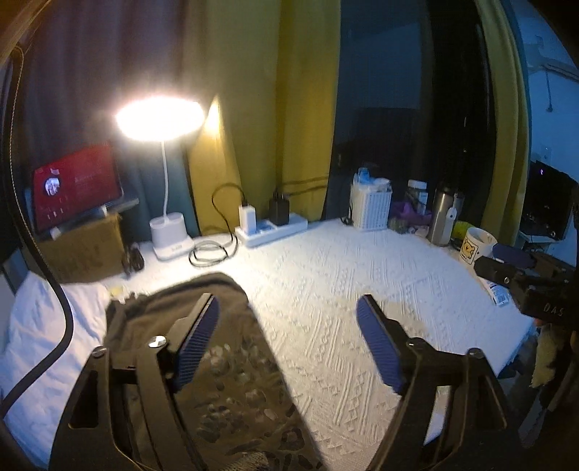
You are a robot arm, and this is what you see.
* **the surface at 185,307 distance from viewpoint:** 31.6 centimetres
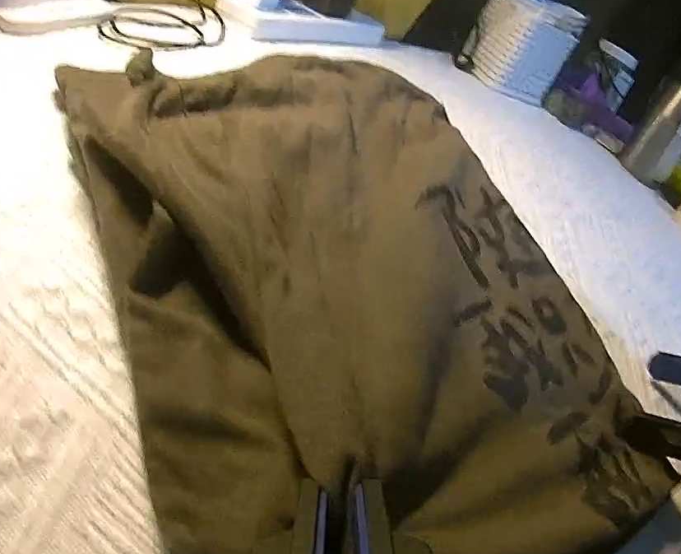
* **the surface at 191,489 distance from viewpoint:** 12.8 centimetres
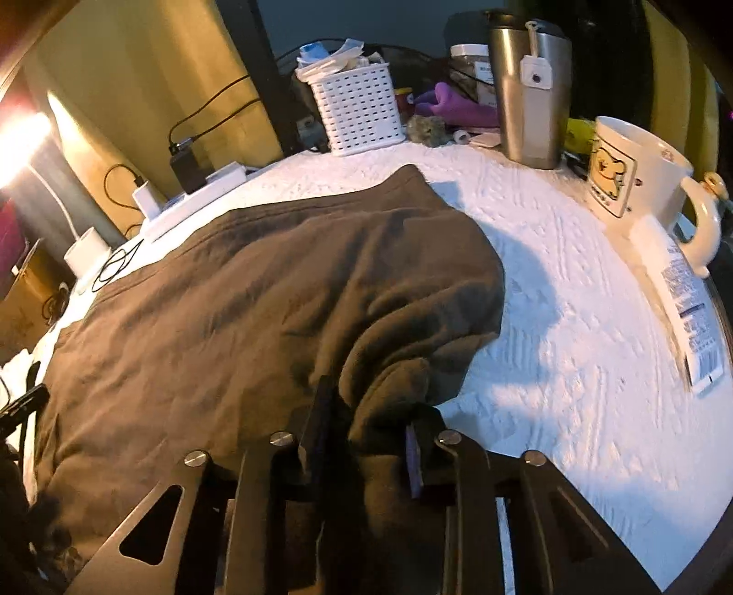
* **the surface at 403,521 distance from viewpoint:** 8.2 centimetres
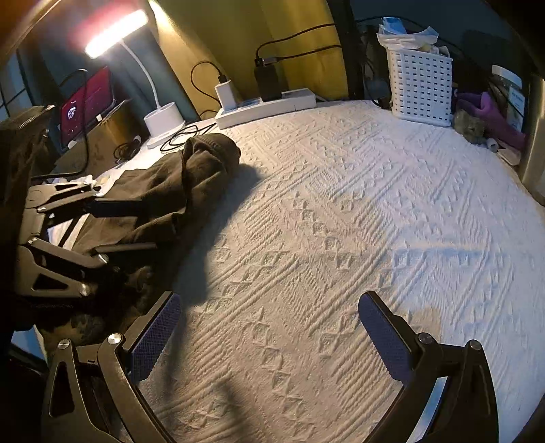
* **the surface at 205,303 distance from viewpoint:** 13.9 centimetres
